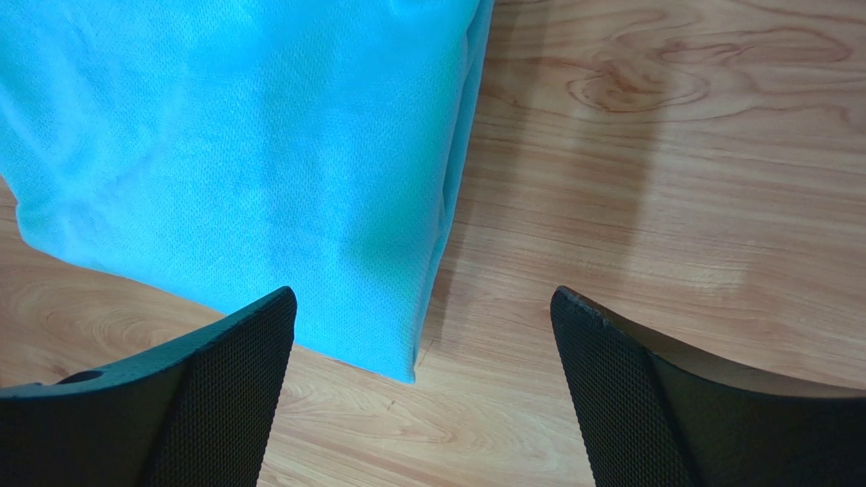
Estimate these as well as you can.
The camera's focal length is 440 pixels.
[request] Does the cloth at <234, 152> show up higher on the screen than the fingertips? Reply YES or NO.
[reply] YES
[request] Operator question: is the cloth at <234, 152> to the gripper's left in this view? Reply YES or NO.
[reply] YES
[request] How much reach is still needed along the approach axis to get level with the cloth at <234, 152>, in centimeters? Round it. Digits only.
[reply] 6
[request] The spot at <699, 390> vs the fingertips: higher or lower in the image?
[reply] lower
